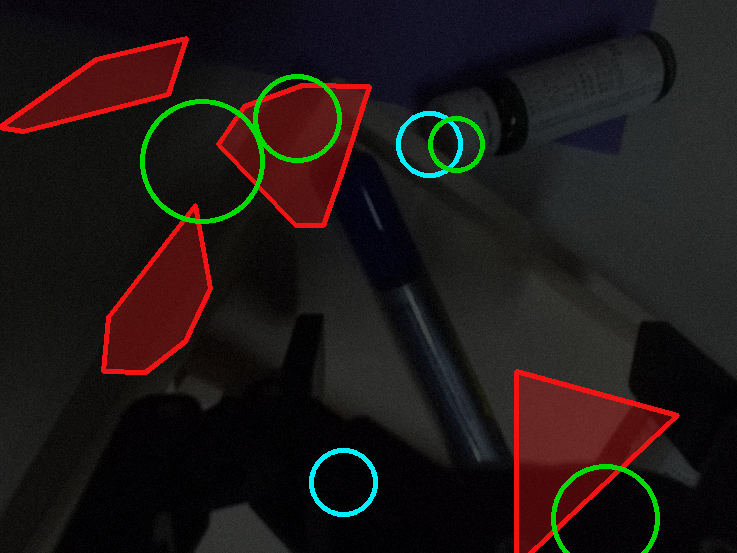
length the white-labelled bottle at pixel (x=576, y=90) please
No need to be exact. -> Around 81 millimeters.
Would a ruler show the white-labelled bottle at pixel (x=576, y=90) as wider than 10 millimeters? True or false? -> True.
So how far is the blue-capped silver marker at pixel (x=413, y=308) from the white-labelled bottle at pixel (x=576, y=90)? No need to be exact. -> Around 80 millimeters.
